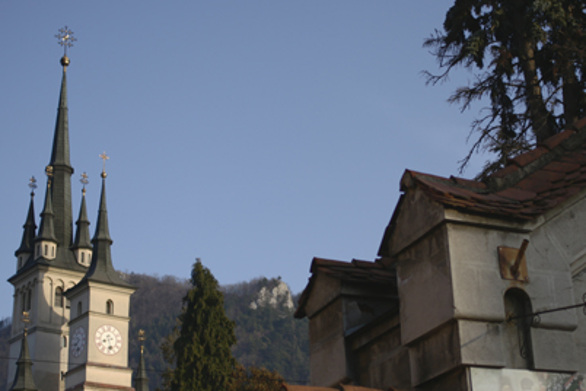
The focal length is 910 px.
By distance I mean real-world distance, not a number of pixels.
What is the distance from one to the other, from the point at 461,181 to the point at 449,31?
45.8ft

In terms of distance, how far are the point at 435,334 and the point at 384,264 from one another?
2010 millimetres

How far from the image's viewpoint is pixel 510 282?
6.82 meters

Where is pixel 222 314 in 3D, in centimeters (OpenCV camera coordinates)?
(-426, 721, 5534)

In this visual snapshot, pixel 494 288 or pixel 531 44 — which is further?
pixel 531 44

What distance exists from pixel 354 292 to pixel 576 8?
1397 cm

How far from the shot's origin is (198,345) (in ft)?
175

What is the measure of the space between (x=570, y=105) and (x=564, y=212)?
12760mm

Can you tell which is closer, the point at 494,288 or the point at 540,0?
the point at 494,288

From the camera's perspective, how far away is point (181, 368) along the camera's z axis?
5259 cm

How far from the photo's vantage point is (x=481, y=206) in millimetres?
6847

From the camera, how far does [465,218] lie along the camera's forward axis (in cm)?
681

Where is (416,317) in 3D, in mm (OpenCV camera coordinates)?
(958, 946, 7011)

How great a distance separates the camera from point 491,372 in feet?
21.6

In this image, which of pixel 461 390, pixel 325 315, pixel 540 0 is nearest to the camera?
pixel 461 390

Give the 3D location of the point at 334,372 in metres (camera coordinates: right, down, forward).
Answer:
(0.39, 1.65, 8.45)

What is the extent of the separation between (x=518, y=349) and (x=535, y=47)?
47.4ft

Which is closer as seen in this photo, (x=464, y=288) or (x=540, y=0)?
(x=464, y=288)

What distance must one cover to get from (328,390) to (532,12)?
589 inches

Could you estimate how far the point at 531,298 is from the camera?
270 inches

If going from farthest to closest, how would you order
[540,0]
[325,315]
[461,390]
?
[540,0] > [325,315] > [461,390]

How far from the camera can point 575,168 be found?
7.67 meters

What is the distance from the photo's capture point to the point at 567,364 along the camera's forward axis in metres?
6.79
